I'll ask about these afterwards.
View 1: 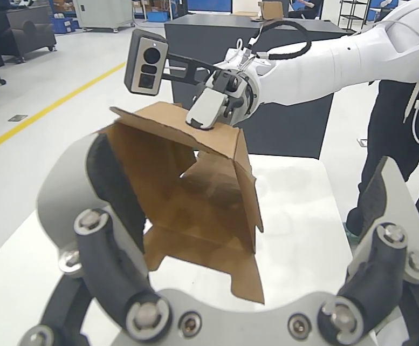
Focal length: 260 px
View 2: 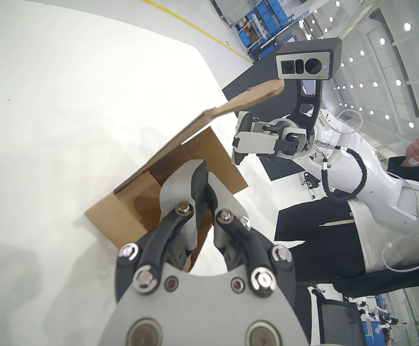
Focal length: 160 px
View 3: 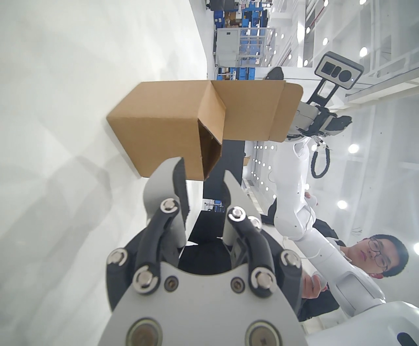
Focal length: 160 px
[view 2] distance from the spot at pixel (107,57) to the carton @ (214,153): 23.1 cm.
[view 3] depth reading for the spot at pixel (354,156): 412.8 cm.
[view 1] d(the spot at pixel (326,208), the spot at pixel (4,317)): 54.0 cm.
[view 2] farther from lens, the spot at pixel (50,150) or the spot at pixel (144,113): The spot at pixel (144,113).
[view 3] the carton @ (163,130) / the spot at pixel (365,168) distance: 585.2 cm.
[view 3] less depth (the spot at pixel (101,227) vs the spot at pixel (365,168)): The spot at pixel (101,227).
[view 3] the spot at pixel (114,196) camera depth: 14.6 cm.
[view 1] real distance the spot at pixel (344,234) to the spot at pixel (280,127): 78.8 cm.
